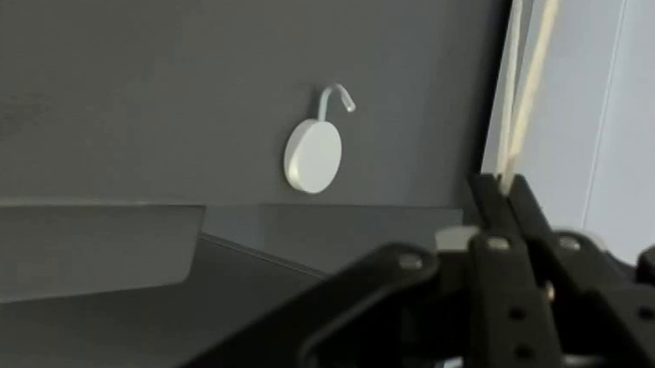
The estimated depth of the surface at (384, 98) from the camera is 13.3 in.
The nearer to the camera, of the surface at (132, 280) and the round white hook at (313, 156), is the surface at (132, 280).
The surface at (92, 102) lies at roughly 8.0 in from the camera.
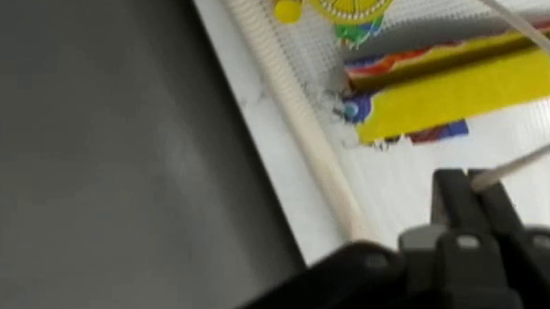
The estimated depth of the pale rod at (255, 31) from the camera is 10.7 in.
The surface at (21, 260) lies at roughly 14.6 in from the camera.
